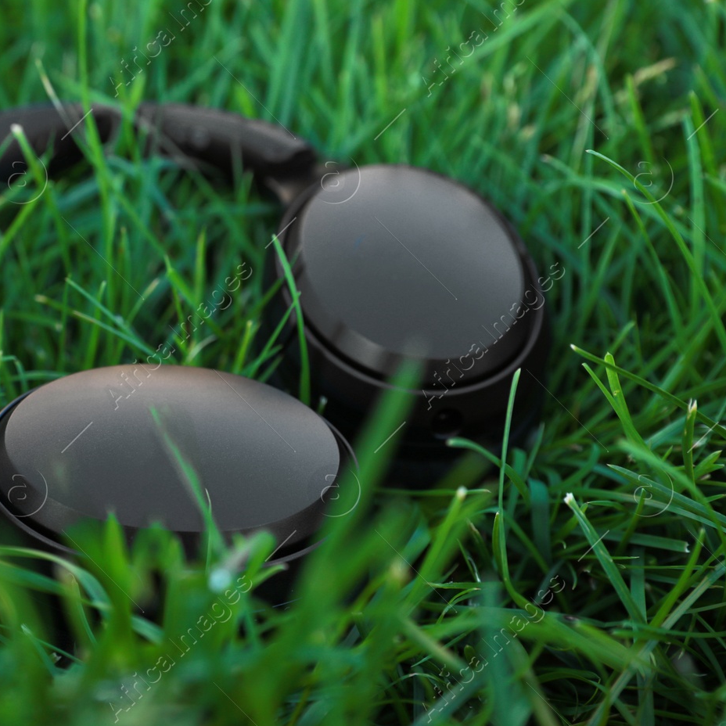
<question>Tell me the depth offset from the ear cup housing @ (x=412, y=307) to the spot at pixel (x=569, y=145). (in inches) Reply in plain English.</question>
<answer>Depth-wise, the spot at pixel (x=569, y=145) exceeds the ear cup housing @ (x=412, y=307) by 3.6 inches.</answer>
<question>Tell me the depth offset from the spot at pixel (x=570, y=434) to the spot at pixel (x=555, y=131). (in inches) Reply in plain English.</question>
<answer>Depth-wise, the spot at pixel (x=555, y=131) exceeds the spot at pixel (x=570, y=434) by 2.7 inches.</answer>
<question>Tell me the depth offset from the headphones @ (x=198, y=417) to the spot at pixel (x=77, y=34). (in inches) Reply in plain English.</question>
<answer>Depth-wise, the spot at pixel (x=77, y=34) exceeds the headphones @ (x=198, y=417) by 5.8 inches.</answer>
